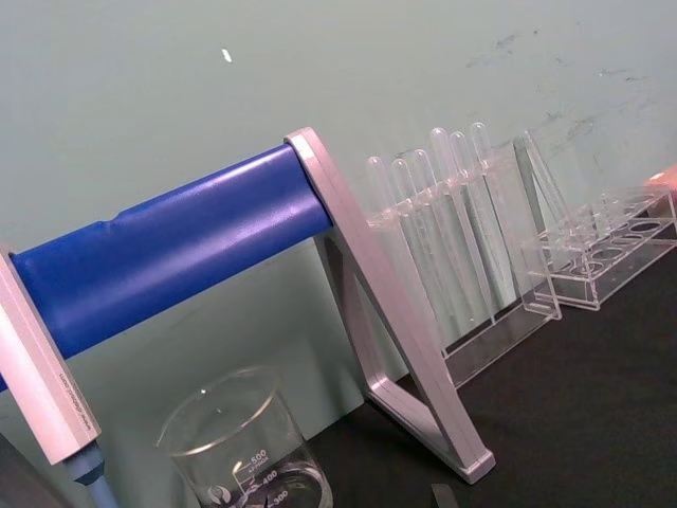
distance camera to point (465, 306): 19.4in.
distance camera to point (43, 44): 13.5in.
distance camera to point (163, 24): 14.8in.
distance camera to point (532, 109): 21.6in.
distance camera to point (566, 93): 22.4in.
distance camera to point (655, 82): 25.2in.
